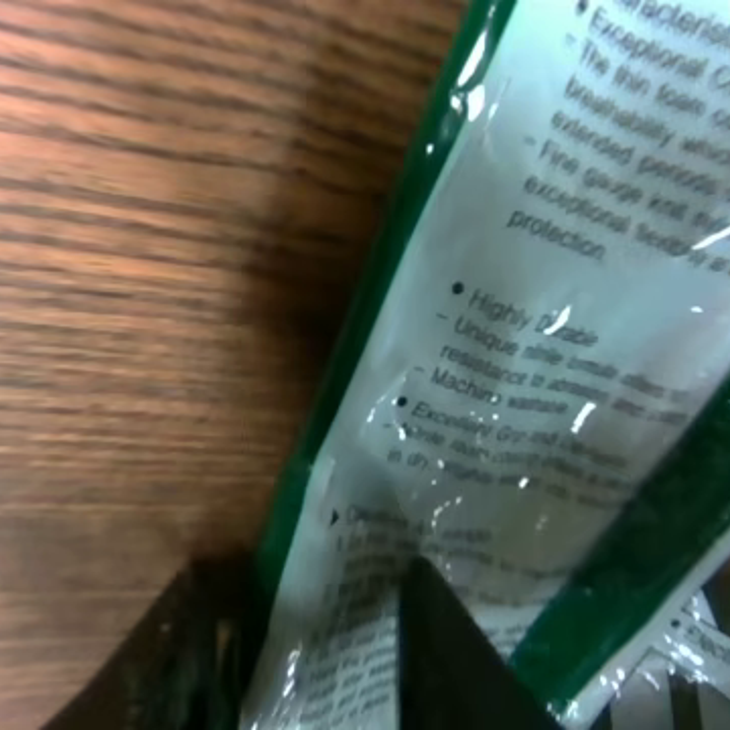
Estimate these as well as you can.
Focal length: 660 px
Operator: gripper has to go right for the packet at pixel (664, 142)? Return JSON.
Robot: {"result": true}
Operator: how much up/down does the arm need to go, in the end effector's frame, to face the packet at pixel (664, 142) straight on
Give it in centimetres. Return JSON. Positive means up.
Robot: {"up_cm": 6.2}
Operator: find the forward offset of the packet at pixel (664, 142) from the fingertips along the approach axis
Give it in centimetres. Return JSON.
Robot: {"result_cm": 0.9}
